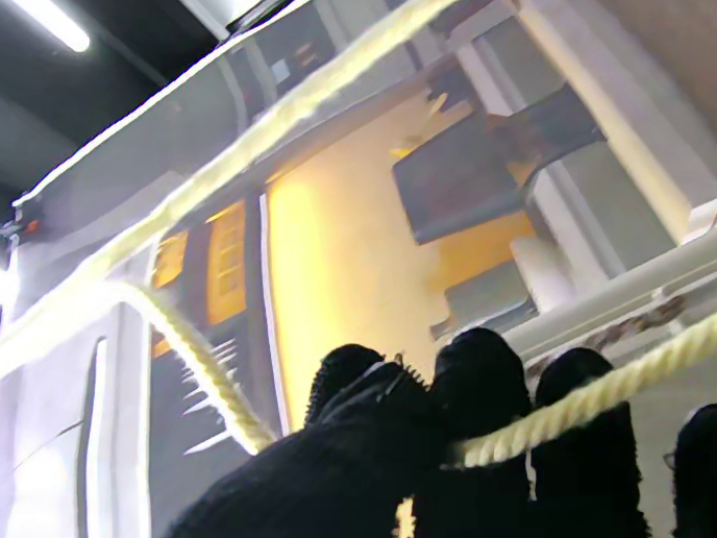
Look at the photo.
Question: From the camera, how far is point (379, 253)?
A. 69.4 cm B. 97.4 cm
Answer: A

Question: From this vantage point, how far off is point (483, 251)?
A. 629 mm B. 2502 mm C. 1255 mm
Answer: A

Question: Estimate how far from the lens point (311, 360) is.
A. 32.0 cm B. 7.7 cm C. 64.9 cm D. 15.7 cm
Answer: C

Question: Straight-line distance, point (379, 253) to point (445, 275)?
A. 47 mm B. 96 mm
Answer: B

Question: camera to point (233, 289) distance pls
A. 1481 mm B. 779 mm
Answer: B

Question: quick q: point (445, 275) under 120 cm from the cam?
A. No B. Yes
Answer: B

